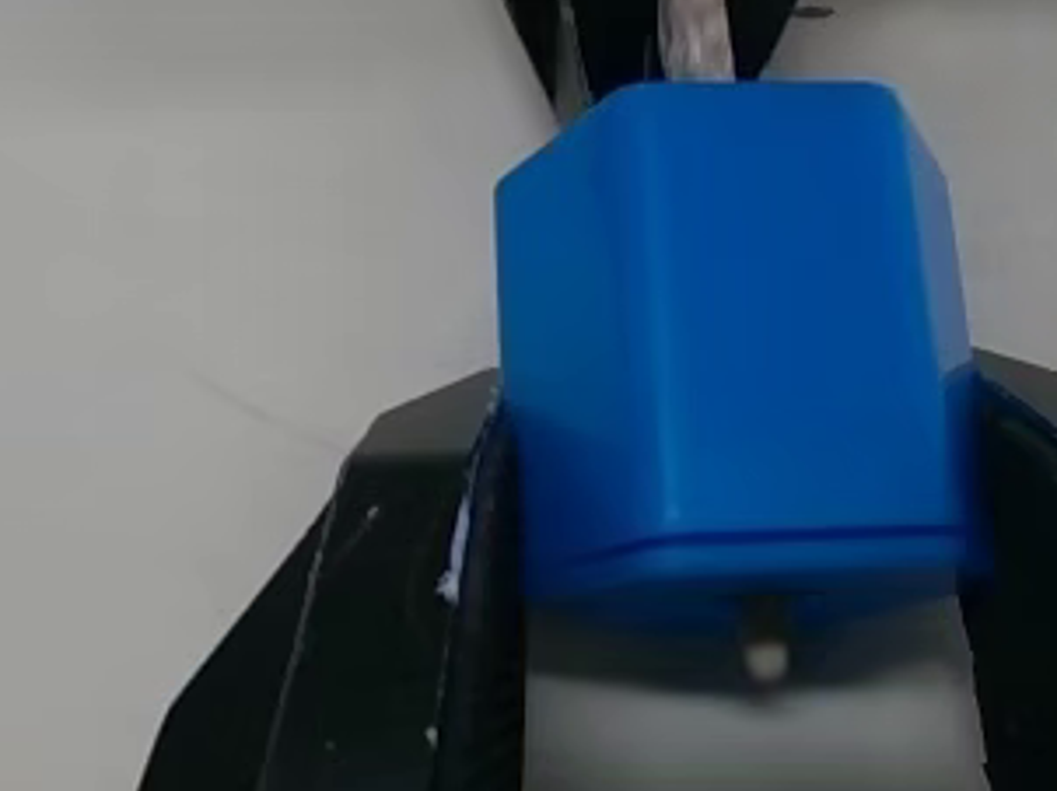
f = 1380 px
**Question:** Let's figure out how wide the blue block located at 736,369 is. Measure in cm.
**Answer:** 3.0

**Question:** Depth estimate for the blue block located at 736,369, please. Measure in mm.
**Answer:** 79

